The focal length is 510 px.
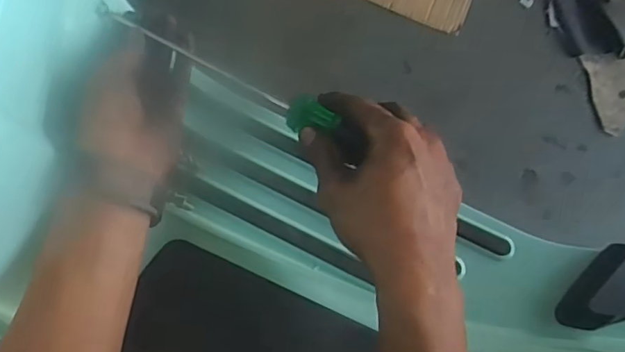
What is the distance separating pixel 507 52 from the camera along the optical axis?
1038 millimetres

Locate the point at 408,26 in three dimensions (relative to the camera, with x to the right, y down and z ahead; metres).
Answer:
(0.167, -0.268, 0.973)

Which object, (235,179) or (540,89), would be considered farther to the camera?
(540,89)

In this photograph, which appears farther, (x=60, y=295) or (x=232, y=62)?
(x=232, y=62)

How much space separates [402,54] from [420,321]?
0.78 metres

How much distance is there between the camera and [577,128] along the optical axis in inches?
38.33

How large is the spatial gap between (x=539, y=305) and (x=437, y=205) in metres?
0.21

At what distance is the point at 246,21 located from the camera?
908mm

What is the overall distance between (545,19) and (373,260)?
0.88 m

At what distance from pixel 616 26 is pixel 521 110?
0.23m

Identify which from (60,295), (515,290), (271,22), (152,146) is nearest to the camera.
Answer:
(60,295)

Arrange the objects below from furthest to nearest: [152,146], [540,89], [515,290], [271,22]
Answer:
[540,89] > [271,22] > [515,290] > [152,146]

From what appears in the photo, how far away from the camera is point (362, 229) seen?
319 millimetres

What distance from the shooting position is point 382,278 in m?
0.31

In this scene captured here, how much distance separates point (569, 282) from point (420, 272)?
0.24 meters

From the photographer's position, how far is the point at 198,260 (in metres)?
0.37

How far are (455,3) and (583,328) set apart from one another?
0.69 m

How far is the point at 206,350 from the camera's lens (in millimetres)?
359

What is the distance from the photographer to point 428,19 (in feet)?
3.21

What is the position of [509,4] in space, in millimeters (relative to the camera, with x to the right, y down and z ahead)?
(364, -320, 1042)

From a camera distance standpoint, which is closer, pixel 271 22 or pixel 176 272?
pixel 176 272

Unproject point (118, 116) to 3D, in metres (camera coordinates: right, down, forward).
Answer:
(-0.133, -0.040, 0.336)

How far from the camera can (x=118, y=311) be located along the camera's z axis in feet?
1.03
